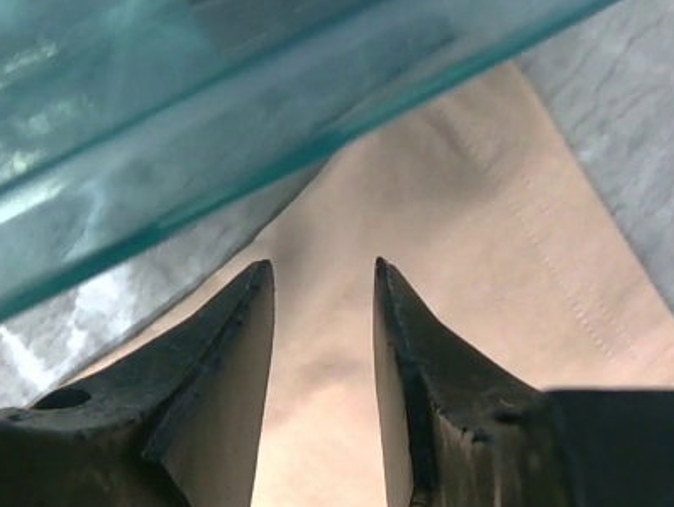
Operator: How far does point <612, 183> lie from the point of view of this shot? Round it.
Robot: Looks like 18 cm.
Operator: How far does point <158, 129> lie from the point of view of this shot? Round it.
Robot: Looks like 15 cm.
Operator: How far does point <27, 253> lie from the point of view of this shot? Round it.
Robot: Looks like 16 cm.
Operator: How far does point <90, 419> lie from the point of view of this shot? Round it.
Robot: Looks like 7 cm.
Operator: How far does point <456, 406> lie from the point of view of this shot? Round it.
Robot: Looks like 7 cm.
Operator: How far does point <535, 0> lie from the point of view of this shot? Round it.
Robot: Looks like 16 cm.
